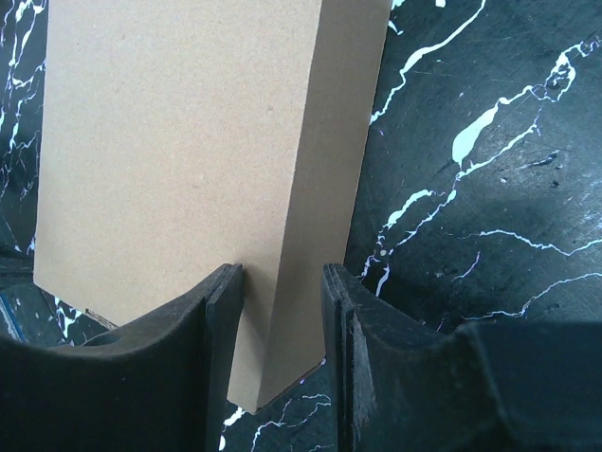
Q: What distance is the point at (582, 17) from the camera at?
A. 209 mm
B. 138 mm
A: B
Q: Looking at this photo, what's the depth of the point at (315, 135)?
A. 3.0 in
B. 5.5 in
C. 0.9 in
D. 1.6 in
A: B
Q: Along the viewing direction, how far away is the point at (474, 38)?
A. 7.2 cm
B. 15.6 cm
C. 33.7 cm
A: B
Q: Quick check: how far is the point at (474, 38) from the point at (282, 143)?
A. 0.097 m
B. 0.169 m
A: A
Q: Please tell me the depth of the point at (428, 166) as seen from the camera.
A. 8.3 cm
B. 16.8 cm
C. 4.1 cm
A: B
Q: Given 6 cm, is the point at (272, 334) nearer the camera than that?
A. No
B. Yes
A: A
